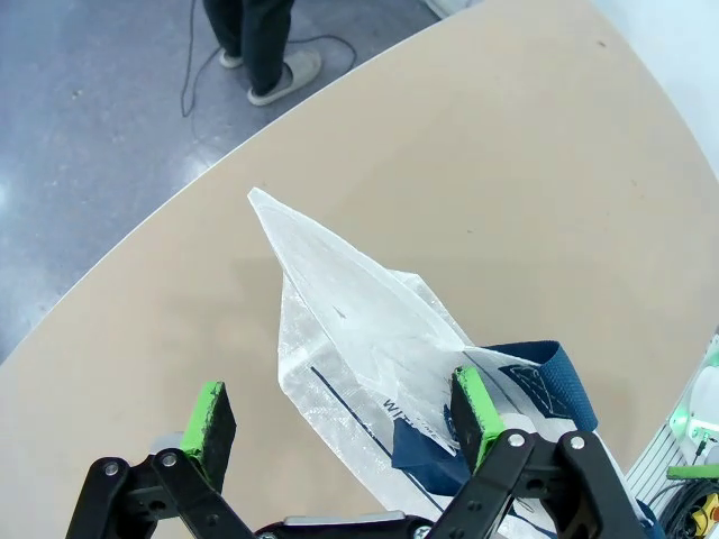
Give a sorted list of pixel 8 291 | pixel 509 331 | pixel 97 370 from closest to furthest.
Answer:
pixel 97 370 < pixel 509 331 < pixel 8 291

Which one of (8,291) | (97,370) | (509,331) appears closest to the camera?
(97,370)

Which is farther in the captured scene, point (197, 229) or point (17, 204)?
point (17, 204)

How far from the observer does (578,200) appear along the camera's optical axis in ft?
1.378

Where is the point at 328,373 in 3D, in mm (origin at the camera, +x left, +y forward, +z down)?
(28, 360, 89)

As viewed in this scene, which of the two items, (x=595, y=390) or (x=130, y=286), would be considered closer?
(x=130, y=286)

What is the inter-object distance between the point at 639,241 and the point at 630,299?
0.250 feet

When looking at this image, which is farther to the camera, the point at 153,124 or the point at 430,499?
the point at 153,124

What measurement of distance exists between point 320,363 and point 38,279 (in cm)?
131.3

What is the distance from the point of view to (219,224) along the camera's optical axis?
0.359 meters

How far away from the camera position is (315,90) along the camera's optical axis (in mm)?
1289

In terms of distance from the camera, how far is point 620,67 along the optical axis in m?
0.463

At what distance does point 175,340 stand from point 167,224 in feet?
0.357

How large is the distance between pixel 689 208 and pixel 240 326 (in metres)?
0.619

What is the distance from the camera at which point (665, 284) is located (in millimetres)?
431

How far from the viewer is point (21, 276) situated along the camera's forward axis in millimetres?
1094

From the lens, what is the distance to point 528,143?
0.417 metres

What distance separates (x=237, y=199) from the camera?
0.363 metres

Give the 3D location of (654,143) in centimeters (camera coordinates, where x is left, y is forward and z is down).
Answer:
(-42.4, 45.5, -18.9)

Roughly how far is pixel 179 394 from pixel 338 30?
1.423m

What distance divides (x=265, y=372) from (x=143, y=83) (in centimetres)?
136.2

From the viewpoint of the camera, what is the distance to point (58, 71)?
46.27 inches

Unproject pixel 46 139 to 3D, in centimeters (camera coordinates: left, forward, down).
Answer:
(117.6, 114.6, -50.7)
